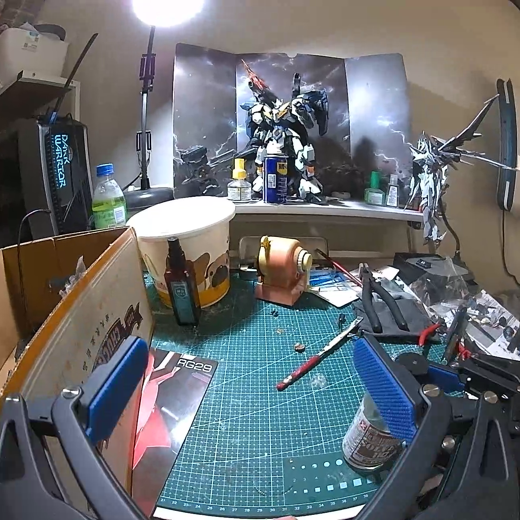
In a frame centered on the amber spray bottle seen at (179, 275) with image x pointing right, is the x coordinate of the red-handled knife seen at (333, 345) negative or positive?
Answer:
Positive.
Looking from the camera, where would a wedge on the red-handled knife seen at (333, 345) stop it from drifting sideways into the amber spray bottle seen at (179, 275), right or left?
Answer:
Left.
